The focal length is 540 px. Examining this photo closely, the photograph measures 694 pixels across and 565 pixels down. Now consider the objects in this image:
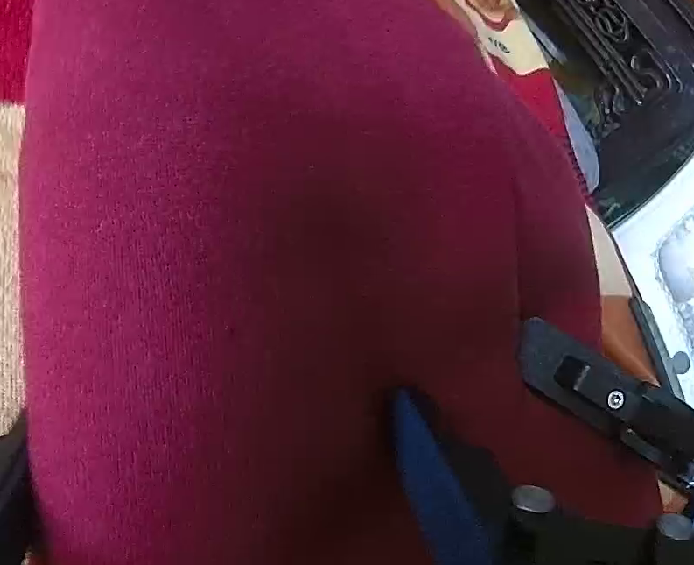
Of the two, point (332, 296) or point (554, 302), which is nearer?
point (332, 296)

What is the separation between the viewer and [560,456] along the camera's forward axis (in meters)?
0.149

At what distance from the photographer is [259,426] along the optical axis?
9.6 cm

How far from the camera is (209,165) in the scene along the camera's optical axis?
0.317 feet

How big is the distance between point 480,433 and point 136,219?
0.099m

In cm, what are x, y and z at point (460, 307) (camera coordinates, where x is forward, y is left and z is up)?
(13.9, -3.0, -0.7)

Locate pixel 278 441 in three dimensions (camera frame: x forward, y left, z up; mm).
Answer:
(98, 12, -30)

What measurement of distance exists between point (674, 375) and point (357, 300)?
1.441 ft

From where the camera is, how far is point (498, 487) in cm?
8.8

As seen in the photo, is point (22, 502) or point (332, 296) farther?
point (332, 296)

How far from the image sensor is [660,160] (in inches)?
33.15

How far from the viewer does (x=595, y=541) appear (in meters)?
0.077

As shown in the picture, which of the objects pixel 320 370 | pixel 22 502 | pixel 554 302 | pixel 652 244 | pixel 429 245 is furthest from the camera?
pixel 652 244

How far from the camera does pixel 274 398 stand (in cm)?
9.9

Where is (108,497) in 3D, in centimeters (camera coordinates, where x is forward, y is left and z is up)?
(8.1, 3.9, -3.8)

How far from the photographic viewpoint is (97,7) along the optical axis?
9.5 cm

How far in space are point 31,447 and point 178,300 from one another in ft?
0.131

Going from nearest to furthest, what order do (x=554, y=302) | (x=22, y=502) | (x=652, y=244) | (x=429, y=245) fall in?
(x=22, y=502) → (x=429, y=245) → (x=554, y=302) → (x=652, y=244)

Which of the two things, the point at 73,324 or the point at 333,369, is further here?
the point at 333,369

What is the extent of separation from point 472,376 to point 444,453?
0.044 metres

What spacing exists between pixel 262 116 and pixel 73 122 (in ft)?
0.126

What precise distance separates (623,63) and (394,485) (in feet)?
3.311

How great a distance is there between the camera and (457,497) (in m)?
0.088
